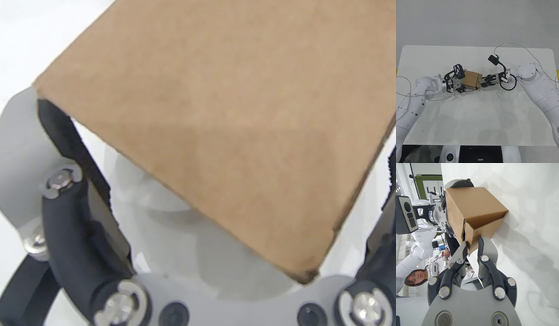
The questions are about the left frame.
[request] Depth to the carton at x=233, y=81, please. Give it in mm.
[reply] 85mm.
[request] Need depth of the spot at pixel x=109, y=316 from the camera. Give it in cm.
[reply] 6.6cm.
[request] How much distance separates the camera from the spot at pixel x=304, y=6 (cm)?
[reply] 8.9cm.
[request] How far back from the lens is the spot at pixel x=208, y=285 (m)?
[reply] 0.151m.
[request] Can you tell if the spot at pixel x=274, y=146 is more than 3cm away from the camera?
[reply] Yes.
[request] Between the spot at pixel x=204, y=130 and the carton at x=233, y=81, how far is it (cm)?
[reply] 1.5cm.
